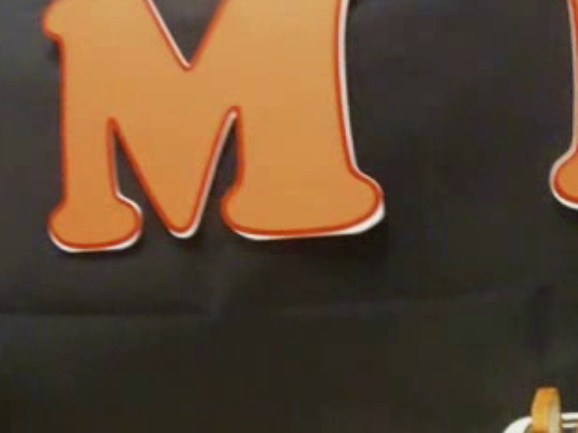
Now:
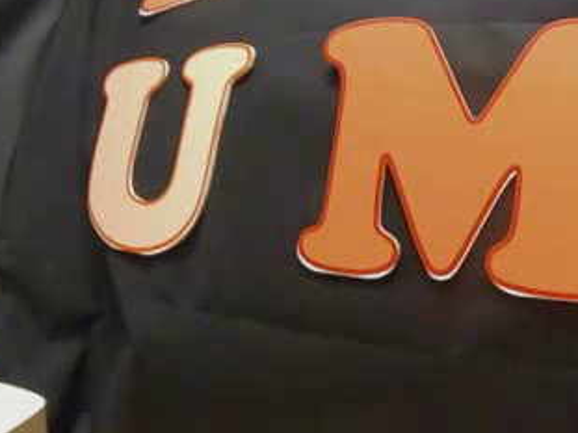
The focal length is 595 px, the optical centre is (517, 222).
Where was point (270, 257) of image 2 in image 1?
[30, 246]
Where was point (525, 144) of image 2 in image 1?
[240, 81]
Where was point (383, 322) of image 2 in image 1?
[145, 291]
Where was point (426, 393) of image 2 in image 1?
[203, 356]
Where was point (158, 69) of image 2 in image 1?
out of view
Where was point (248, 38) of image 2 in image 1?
out of view
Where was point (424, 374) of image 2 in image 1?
[195, 337]
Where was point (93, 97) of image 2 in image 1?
out of view
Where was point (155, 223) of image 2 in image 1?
out of view
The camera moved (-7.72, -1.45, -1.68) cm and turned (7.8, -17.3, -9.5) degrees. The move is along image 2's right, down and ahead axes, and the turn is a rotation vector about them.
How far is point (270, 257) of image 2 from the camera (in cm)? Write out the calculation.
Same point in image 1: (30, 246)
Lens distortion: too large to triangulate
Depth ≈ 61.2 cm
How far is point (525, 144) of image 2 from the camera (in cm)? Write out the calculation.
Same point in image 1: (240, 81)
Lens distortion: too large to triangulate
Depth ≈ 56.0 cm
